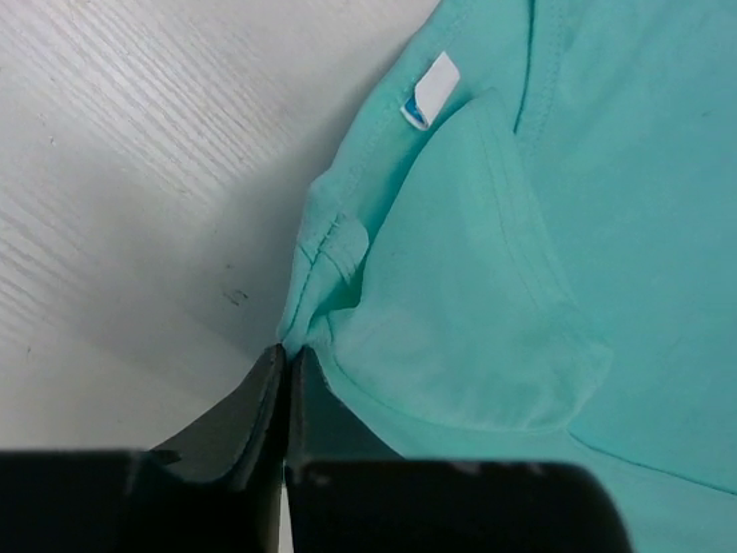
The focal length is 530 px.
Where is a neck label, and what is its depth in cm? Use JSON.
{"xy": [427, 92], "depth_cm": 20.9}
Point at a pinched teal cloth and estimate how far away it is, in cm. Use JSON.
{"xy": [449, 278], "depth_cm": 22.3}
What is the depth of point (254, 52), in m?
0.19
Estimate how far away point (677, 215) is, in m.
0.28
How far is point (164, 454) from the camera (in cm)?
7.4
